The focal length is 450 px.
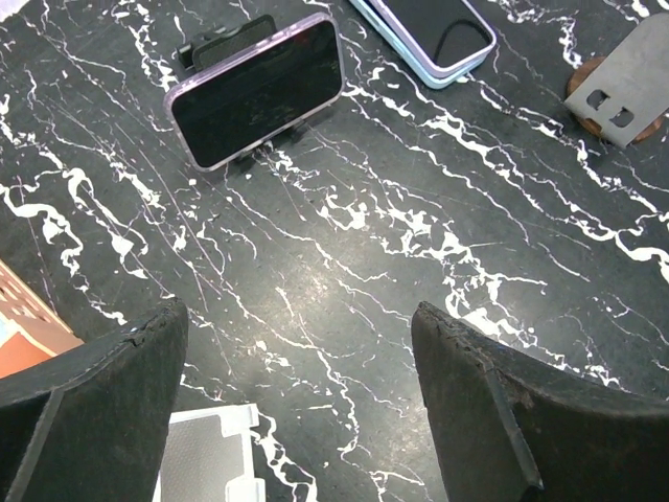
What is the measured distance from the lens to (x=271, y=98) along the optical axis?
1.185ft

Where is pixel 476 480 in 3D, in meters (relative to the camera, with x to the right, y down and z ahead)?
(0.030, 0.048, 0.096)

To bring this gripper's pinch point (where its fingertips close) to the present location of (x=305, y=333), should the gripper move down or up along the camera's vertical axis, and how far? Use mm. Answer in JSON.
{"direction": "down", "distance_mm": 47}

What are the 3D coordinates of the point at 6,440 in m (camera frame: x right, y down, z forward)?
(-0.043, 0.025, 0.056)

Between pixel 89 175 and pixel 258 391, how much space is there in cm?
23.6

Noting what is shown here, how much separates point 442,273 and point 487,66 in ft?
0.722

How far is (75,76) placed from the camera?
1.331ft

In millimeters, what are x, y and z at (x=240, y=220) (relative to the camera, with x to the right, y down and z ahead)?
(-81, -26, 384)

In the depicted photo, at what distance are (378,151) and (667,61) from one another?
25.2 cm

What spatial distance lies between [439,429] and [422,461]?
255 millimetres

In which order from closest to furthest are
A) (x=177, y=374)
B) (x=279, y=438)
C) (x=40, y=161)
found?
(x=177, y=374) < (x=279, y=438) < (x=40, y=161)

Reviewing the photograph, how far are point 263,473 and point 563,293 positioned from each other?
0.288 meters

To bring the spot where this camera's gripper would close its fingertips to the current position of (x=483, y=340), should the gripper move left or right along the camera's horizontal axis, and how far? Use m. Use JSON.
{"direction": "right", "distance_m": 0.047}

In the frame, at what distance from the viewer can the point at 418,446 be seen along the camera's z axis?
34.9 cm

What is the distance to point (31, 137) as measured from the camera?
1.260 ft

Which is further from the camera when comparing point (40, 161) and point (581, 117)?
point (581, 117)

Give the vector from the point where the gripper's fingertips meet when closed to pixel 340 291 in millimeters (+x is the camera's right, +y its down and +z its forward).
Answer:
(16, 14, 228)

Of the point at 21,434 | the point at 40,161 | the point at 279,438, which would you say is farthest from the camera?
the point at 40,161

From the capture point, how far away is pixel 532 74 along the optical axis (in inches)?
18.07

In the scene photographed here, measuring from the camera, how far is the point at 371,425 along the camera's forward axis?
350 millimetres

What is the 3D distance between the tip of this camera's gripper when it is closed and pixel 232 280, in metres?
0.232

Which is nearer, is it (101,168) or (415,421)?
(415,421)

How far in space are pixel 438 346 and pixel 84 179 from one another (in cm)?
36.6

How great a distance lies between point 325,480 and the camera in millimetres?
335

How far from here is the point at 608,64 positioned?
1.368ft

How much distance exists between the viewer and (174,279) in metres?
0.364

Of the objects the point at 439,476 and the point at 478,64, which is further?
the point at 478,64
